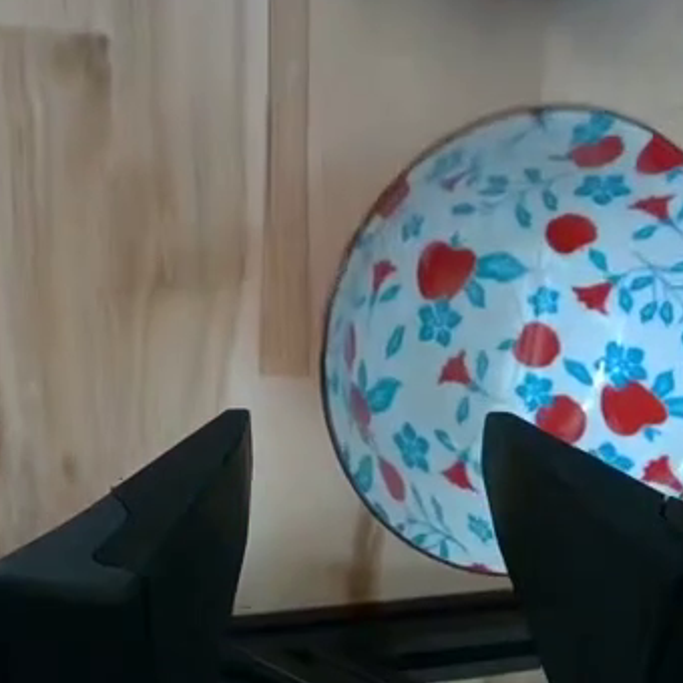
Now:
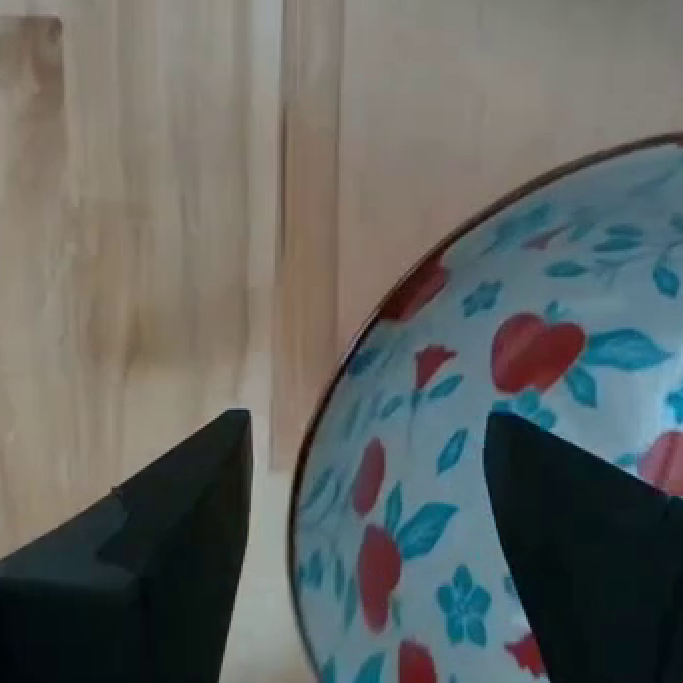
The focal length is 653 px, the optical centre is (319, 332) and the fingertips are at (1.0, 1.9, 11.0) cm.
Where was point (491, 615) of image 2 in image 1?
[429, 454]
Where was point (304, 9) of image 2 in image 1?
[282, 34]
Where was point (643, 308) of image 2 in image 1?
[511, 236]
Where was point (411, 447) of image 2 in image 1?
[370, 334]
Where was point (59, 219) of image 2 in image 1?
[102, 185]
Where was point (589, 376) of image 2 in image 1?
[480, 286]
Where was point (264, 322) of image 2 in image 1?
[255, 258]
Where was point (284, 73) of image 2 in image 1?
[269, 77]
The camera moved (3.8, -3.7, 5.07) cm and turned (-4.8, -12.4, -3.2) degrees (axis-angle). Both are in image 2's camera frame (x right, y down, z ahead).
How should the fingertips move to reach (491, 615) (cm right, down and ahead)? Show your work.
In image 1: (429, 454)
Lens distortion: small
Corrected for the turn = (429, 454) rotated by (4.8, 12.4, 3.2) degrees = (574, 414)
Shift in y = 414 - 615 = -201 px
Pixels from centre = 414 - 332 = 82 px
Depth = (focal length · move down - pixels from centre · move ahead) / shift = (653 · (-3.7) - 82 · 5.07) / (-201) = (-2416.1 - 415.74) / (-201) = -2831.84 / (-201) = 14.1 cm
Right of the camera = (x - centre x) · depth / focal length = (491 - 319) · 14.1 / 653 = 3.7 cm
Down from the camera = (y - centre y) · depth / focal length = (615 - 332) · 14.1 / 653 = 6.1 cm
Offset = (right, down, depth) - fingertips = (3.7, 6.1, 14.1) - (1.0, 1.9, 11.0) = (2.7, 4.2, 3.1) cm
Would closing now pinch that exact spot? no
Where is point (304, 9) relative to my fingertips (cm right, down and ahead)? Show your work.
In image 1: (282, 34)
Lens distortion: small
Corrected for the turn = (282, 34) rotated by (4.8, 12.4, 3.2) degrees = (445, -38)
Shift in x = 445 - 304 = 141 px
Pixels from centre = 445 - 319 = 126 px
Depth = (focal length · move right - pixels from centre · move ahead) / shift = (653 · 3.8 - 126 · 5.07) / 141 = (2481.4 - 638.82) / 141 = 1842.58 / 141 = 13.1 cm
Right of the camera = (x - centre x) · depth / focal length = (304 - 319) · 13.1 / 653 = -0.3 cm
Down from the camera = (y - centre y) · depth / focal length = (9 - 332) · 13.1 / 653 = -6.5 cm
Offset = (right, down, depth) - fingertips = (-0.3, -6.5, 13.1) - (1.0, 1.9, 11.0) = (-1.3, -8.4, 2.1) cm
Would closing now pinch that exact spot? no
